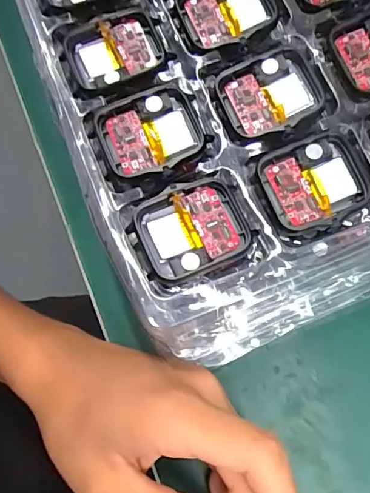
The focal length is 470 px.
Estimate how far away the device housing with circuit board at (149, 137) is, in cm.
20.6
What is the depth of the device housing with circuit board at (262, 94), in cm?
20.8
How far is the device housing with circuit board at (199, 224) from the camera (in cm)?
19.4
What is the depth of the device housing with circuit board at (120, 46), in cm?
21.7
